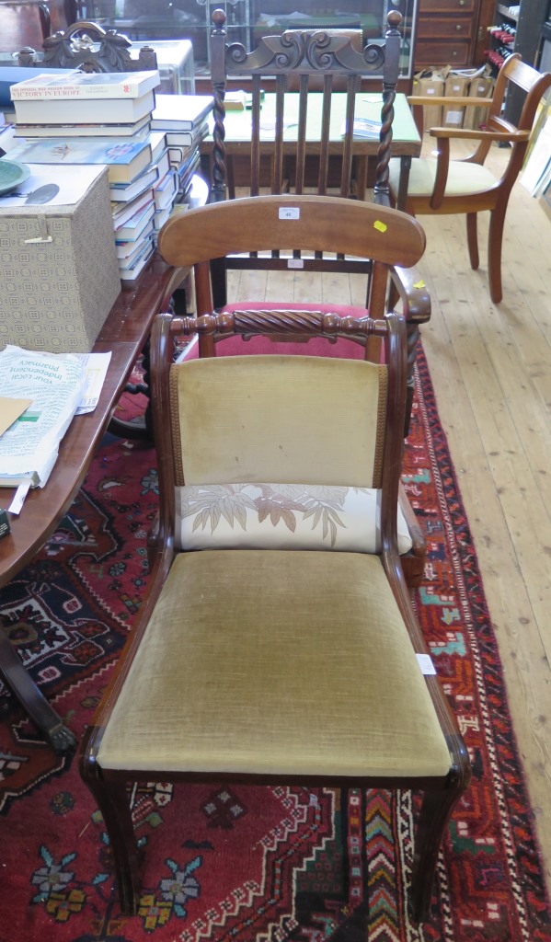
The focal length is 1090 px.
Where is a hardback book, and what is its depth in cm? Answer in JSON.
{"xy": [85, 86], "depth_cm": 194.9}
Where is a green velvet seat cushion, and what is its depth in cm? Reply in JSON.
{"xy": [276, 672], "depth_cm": 154.9}
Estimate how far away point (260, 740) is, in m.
1.48
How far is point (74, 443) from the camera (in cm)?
161.2
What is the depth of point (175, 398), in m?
1.70
